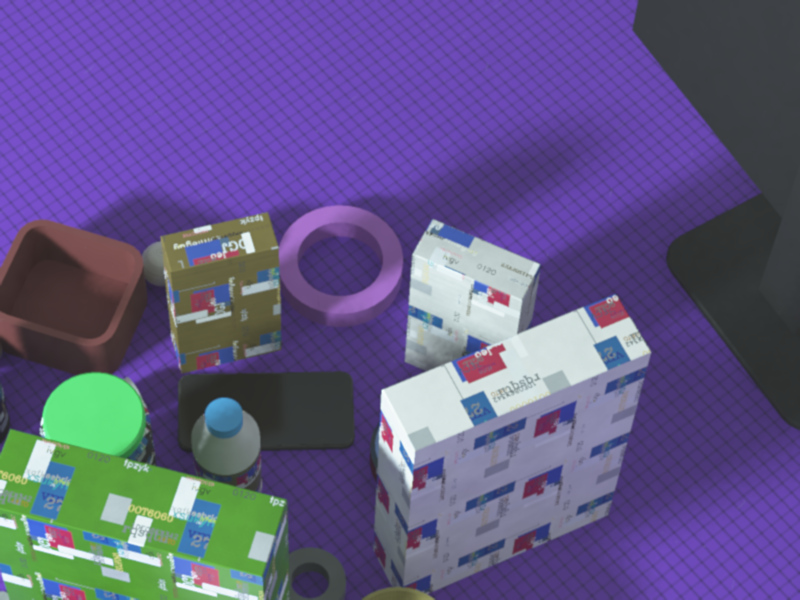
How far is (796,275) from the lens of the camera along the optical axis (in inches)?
78.85

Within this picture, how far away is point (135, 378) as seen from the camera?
6.660 ft

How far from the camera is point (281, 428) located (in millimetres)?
2001

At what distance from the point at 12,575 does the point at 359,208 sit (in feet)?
1.65

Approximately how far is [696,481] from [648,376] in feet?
0.35

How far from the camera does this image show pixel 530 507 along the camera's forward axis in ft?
6.17

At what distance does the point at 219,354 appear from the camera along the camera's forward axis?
2022 millimetres

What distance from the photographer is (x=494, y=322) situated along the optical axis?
1.92m

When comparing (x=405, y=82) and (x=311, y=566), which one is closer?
(x=311, y=566)

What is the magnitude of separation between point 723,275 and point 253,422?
46.4 centimetres

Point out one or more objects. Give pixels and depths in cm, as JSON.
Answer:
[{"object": "bottle", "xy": [227, 446], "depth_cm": 187.8}]

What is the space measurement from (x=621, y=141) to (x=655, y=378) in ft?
0.81

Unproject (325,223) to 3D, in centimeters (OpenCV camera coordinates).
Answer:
(-6.6, -6.8, 208.5)

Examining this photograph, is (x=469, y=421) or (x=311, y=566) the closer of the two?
(x=469, y=421)

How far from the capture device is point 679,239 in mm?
2105

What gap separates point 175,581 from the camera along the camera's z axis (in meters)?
1.70

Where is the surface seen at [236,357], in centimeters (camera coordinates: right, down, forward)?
(-14.2, 5.0, 203.5)
